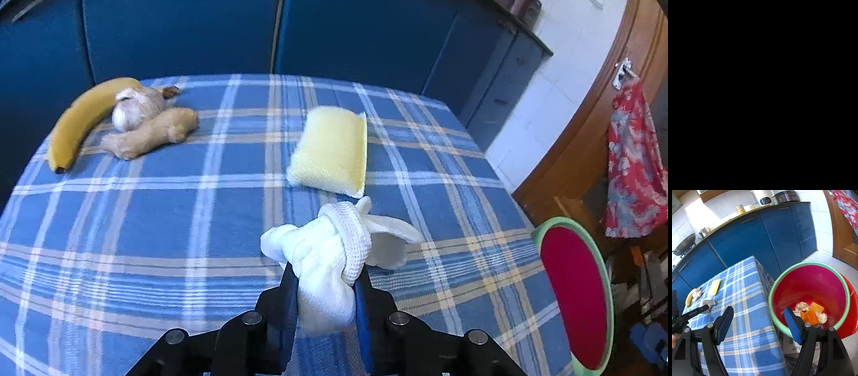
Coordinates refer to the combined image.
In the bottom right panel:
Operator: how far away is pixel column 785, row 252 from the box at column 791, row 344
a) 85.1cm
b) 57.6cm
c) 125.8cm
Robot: a
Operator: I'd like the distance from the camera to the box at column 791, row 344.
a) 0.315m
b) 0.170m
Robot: a
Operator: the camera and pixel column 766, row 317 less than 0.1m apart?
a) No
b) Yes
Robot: a
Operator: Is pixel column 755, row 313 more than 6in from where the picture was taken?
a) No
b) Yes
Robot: b
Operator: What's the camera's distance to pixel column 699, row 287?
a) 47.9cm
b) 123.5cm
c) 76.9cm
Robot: a
